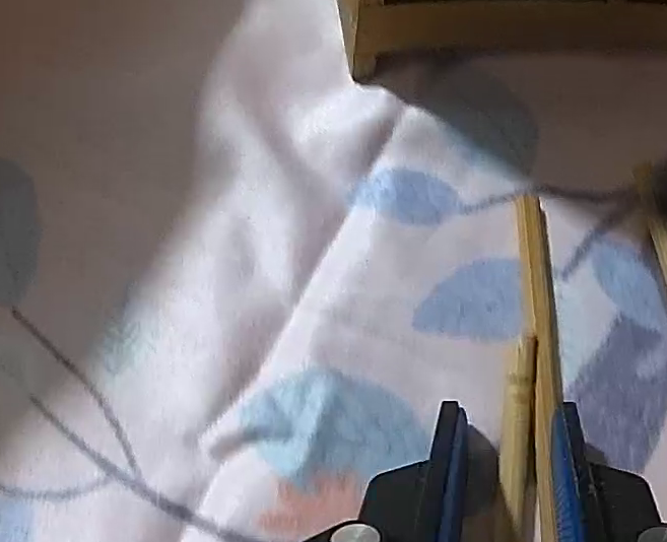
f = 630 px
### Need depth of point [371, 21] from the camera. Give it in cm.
The depth is 14.1 cm.

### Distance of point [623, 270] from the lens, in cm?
Depth: 14.2 cm.

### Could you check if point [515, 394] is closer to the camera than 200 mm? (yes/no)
yes

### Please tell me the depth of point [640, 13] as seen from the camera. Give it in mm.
147 mm from the camera.

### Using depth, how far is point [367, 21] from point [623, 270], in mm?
approx 88 mm

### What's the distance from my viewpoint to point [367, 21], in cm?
The depth is 14.1 cm.

